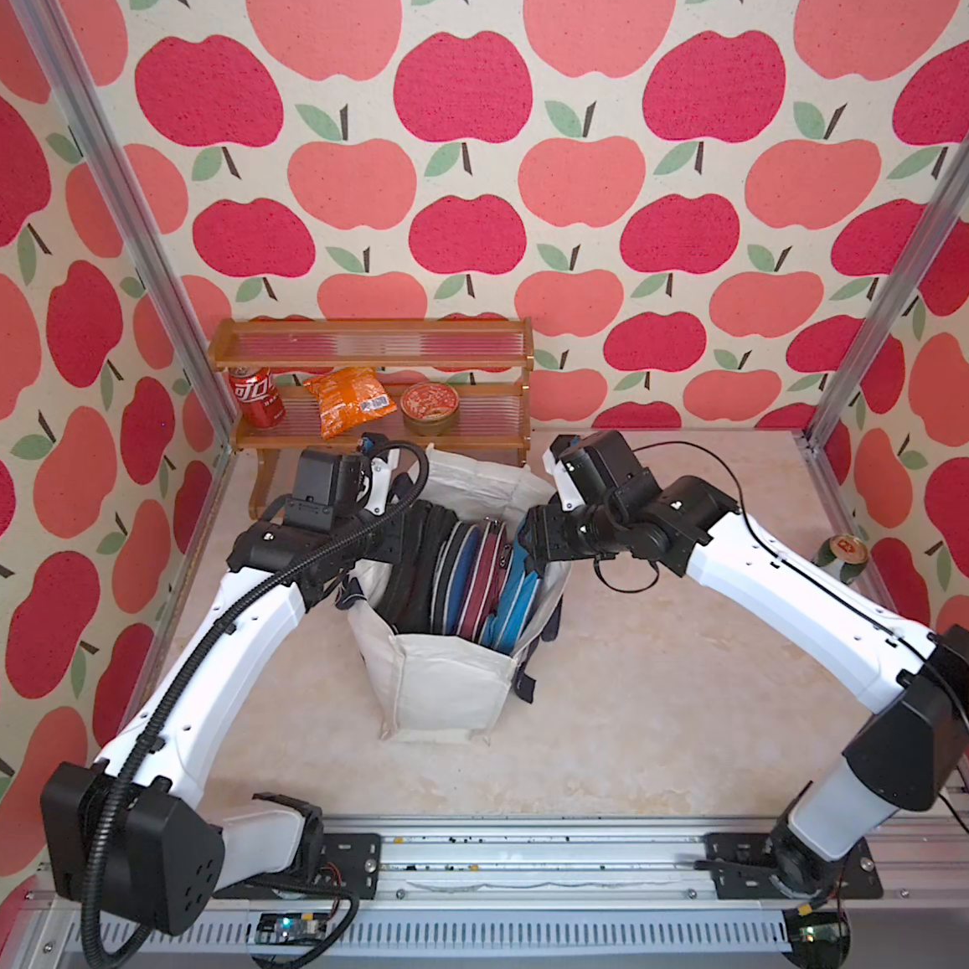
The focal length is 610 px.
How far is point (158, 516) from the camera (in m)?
1.03
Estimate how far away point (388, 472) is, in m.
0.72
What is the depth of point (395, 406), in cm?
102.4
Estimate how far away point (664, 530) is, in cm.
54.5
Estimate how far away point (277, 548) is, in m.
0.54
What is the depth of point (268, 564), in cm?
52.7
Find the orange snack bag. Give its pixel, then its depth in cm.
(348, 398), 101.2 cm
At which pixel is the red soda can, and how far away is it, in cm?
(256, 395), 96.3 cm
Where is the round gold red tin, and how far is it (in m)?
(426, 408), 1.005 m
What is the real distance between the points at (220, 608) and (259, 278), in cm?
70.7
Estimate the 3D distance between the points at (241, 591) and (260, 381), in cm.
53.3
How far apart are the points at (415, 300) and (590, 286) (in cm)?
29.9
